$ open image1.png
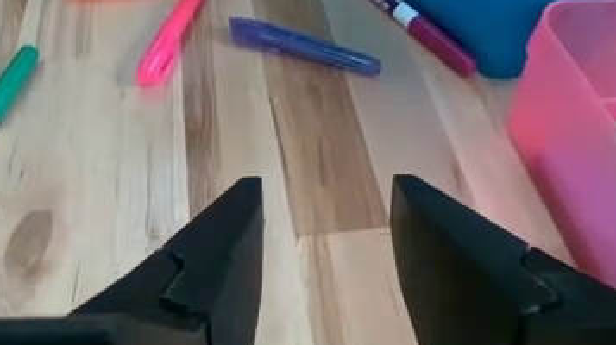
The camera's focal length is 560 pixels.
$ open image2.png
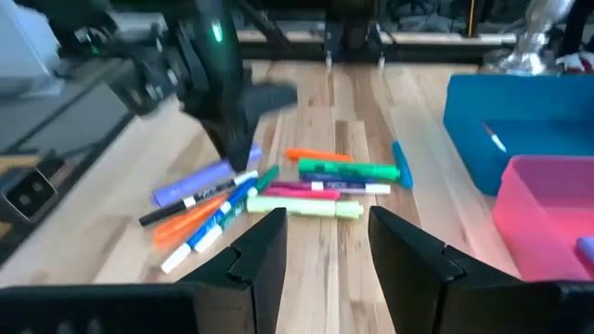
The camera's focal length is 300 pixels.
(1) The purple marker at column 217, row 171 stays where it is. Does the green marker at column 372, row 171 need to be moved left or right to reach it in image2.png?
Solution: left
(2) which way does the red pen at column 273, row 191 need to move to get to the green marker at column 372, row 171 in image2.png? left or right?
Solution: right
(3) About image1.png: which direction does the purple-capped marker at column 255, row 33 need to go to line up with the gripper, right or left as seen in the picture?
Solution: right
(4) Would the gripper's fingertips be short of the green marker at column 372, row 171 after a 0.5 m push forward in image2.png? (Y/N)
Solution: N
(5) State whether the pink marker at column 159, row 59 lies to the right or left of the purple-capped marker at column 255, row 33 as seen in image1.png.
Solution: left
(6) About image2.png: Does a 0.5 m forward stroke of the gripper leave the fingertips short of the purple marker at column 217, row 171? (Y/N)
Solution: N
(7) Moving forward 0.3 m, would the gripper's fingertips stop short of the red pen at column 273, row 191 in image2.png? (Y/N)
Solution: N
